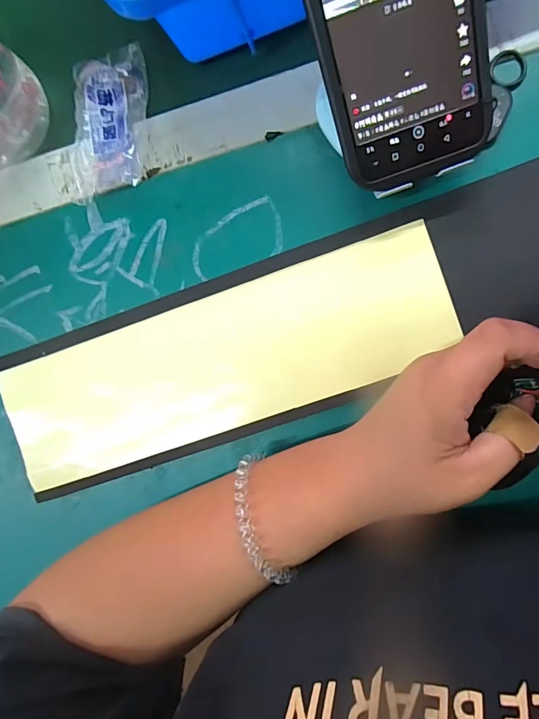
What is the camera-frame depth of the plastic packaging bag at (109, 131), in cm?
27.6
